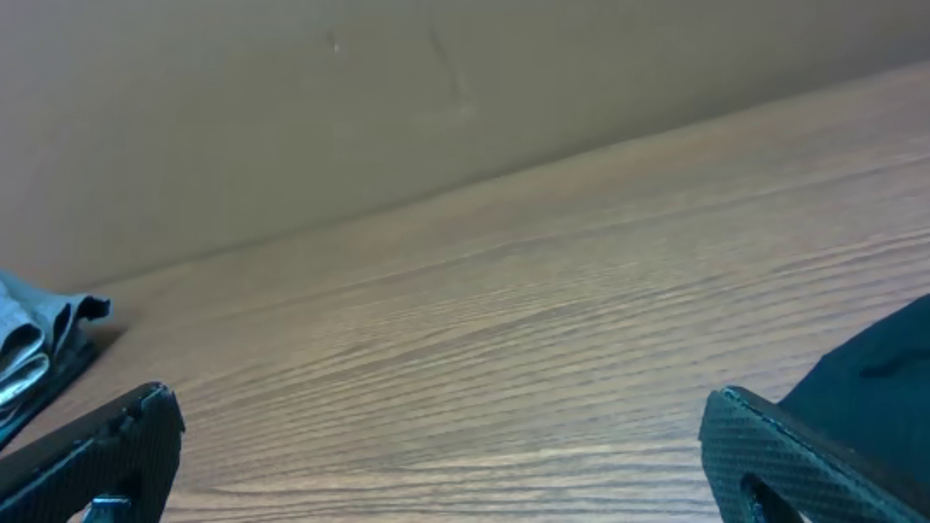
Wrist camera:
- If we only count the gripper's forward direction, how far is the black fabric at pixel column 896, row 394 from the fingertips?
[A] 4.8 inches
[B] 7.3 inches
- A
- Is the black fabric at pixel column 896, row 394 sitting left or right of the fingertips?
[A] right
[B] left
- A
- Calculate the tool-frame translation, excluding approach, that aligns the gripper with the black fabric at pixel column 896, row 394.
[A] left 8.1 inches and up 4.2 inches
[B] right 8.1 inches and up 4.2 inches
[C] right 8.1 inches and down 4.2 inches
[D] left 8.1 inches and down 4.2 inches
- C
